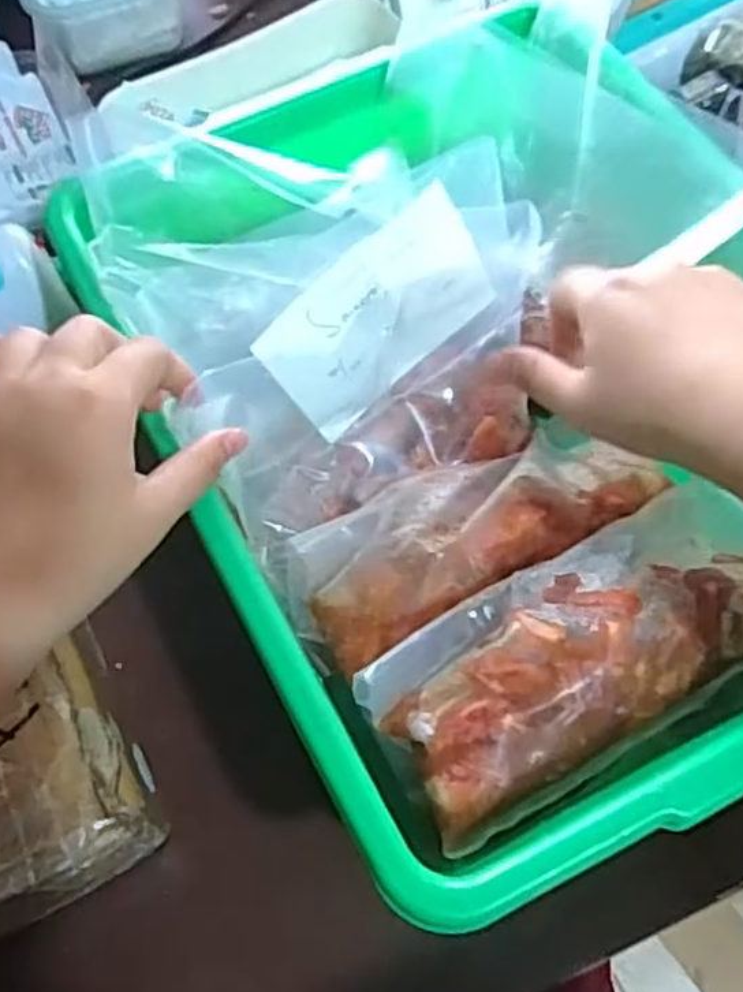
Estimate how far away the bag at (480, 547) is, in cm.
41.5
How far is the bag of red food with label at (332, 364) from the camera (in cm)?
41.8
